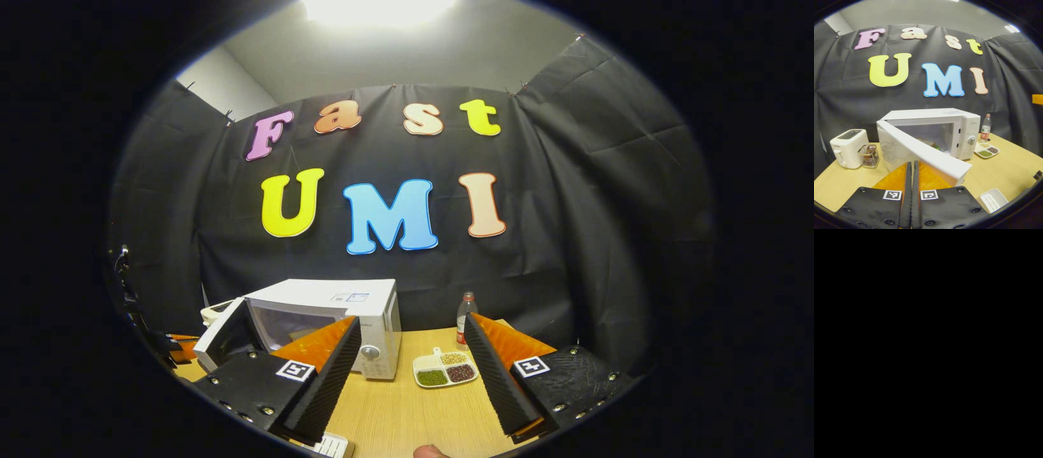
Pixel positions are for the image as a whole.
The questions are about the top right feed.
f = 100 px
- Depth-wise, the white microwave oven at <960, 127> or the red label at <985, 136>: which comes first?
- the white microwave oven
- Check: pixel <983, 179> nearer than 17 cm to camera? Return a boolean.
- false
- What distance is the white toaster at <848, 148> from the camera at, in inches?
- 12.9 in
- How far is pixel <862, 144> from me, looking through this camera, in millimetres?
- 456 mm
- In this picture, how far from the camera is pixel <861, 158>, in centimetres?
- 37.8 cm
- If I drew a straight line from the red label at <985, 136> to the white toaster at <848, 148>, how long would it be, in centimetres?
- 85.7 cm
